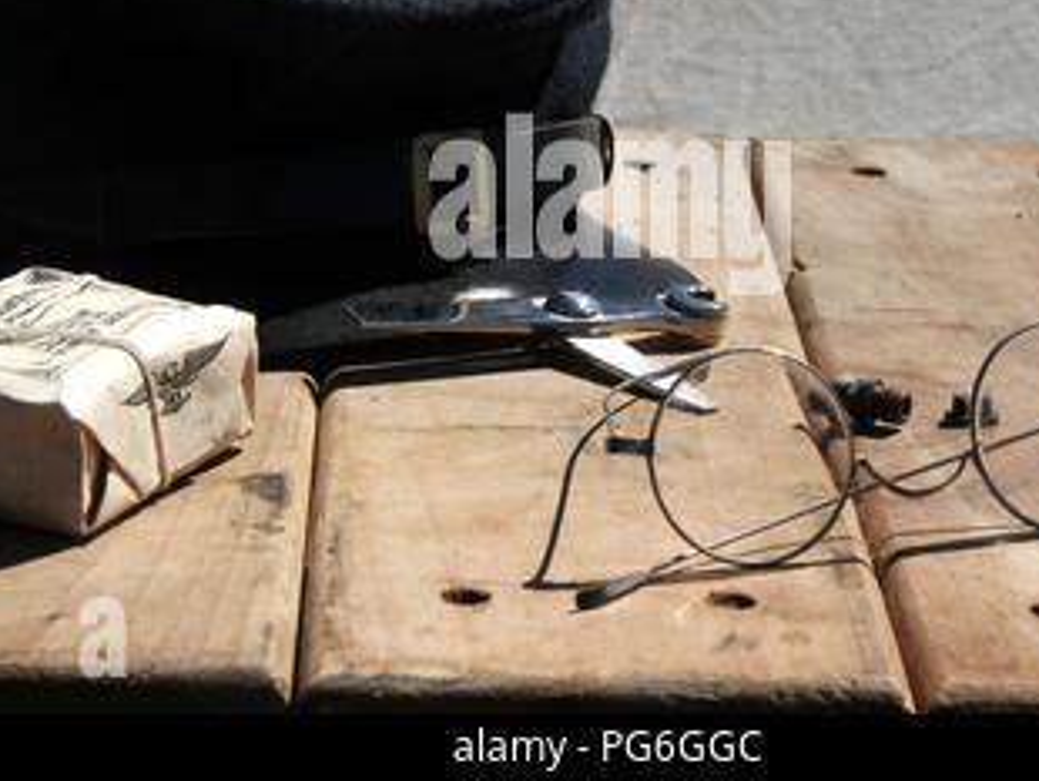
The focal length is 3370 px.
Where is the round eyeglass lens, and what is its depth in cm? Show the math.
Location: (752, 457)
Edges: (725, 561), (782, 353)
Size in pixels = √((782 − 725)² + (561 − 353)²) = 216 px
True size ≈ 4.5 cm
Distance = focal length × true size ÷ size in pixels = 3370 × 4.5 ÷ 216 = 70.2 cm
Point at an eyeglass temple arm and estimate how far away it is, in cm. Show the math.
Location: (568, 491)
Edges: (531, 584), (625, 383)
Size in pixels = √((625 − 531)² + (584 − 383)²) = 222 px
True size ≈ 4.4 cm
Distance = focal length × true size ÷ size in pixels = 3370 × 4.4 ÷ 222 = 66.8 cm
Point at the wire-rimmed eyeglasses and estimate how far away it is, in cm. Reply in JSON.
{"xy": [1010, 427], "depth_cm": 73.1}
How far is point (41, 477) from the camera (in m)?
0.641
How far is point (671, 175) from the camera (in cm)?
89.3
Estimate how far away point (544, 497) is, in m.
0.683
